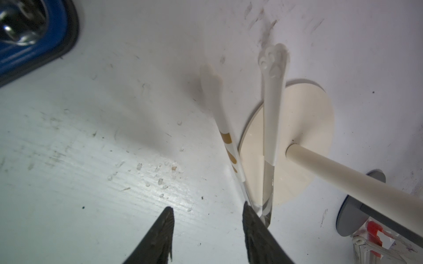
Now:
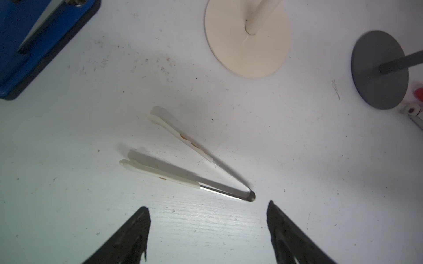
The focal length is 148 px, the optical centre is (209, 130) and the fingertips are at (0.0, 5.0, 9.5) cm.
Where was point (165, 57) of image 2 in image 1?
[171, 164]
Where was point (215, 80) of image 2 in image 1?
[224, 201]
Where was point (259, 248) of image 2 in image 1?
out of view
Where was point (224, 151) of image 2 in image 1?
out of view
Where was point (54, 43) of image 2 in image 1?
out of view
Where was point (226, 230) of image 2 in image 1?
out of view
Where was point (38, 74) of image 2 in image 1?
out of view
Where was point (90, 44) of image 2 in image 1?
[32, 120]
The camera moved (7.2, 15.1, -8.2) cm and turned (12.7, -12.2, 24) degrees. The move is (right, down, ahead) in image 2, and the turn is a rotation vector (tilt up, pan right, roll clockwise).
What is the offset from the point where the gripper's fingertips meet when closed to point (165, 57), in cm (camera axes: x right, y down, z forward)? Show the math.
Same point in image 1: (171, 164)
Lens distortion: small
Corrected for the turn = (171, 164) rotated by (-12.7, 12.2, -24) degrees = (226, 206)
Parallax in y = 206 - 57 = 149 px
Pixels from centre = 206 - 130 = 76 px
Depth = (focal length * move down - pixels from centre * move ahead) / parallax = (148 * 15.1 - 76 * (-8.2)) / 149 = (2234.8 - (-623.2)) / 149 = 2858 / 149 = 19.2 cm
Right of the camera ≈ -5.6 cm
Down from the camera ≈ -8.8 cm
From the fingertips = (right, down, depth) - fingertips = (-5.6, -8.8, 19.2) - (0.0, 5.0, 9.5) = (-5.6, -13.8, 9.7) cm
Would closing now pinch that exact spot? no
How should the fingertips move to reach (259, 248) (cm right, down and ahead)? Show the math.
Same point in image 1: out of view, so can't triangulate
Estimated depth ≈ 21.8 cm
Right of the camera ≈ 7.5 cm
Down from the camera ≈ 16.3 cm
From the fingertips = (right, down, depth) - fingertips = (7.5, 16.3, 21.8) - (0.0, 5.0, 9.5) = (7.5, 11.3, 12.3) cm
Would closing now pinch that exact spot? no
